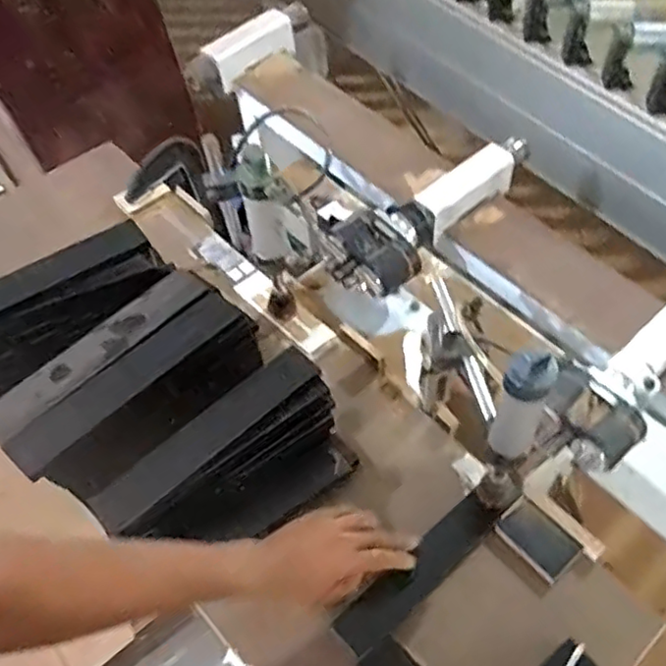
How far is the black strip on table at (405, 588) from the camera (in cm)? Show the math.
Edge pixels: (346, 644), (490, 509)
Real span ≈ 24.4 cm
Span in pixels = √((490 - 346)² + (644 - 509)²) = 197 px
Focal length ≈ 630 px
Depth = focal length × real span / span in pixels = 630 × 24.4 / 197 = 78.0 cm
